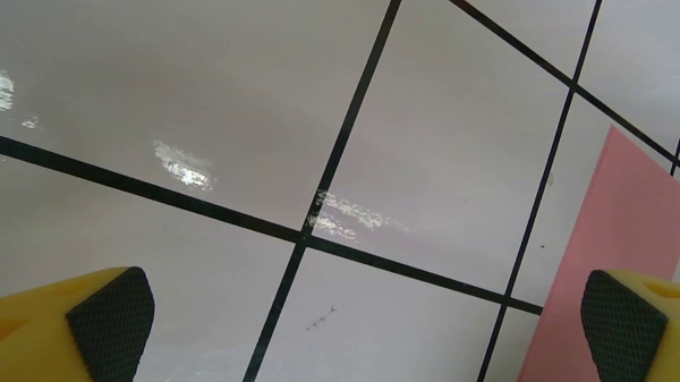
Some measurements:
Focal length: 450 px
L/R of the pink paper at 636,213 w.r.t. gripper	Right.
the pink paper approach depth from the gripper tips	121 mm.
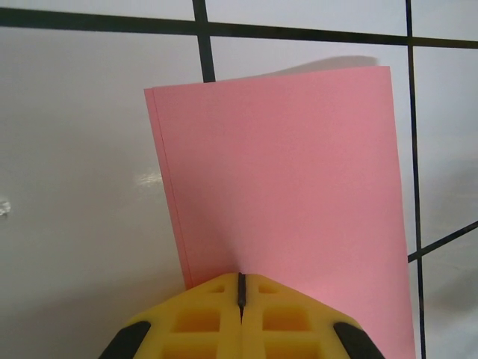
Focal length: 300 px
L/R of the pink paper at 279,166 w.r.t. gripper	Right.
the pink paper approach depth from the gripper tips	24 mm.
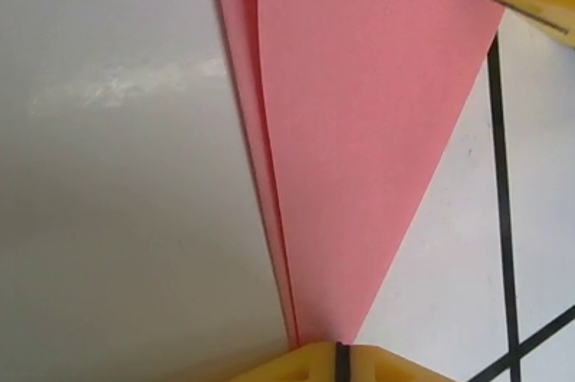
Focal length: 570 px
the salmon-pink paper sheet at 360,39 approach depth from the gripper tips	23 mm.
